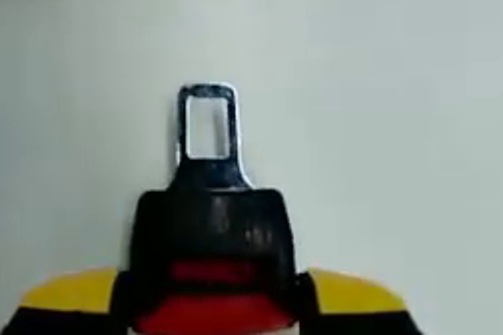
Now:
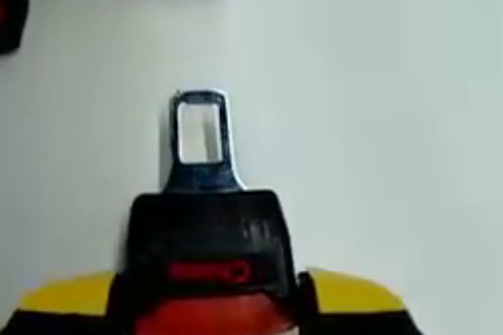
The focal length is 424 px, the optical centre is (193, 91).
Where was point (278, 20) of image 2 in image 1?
out of view
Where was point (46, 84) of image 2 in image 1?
out of view
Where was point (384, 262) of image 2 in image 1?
[382, 110]
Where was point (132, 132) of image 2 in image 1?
[154, 14]
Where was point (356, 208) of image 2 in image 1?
[352, 66]
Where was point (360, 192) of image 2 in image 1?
[354, 54]
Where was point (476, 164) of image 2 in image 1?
[455, 38]
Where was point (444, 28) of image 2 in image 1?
out of view
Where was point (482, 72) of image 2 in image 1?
out of view
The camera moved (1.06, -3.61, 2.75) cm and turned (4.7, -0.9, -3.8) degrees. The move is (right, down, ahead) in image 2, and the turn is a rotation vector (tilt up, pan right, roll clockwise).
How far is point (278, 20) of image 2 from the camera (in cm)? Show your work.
Match in image 1: out of view, so can't triangulate
Depth by eye: about 19.9 cm
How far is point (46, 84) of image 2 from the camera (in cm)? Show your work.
Match in image 1: out of view, so can't triangulate
Depth by eye: about 17.3 cm
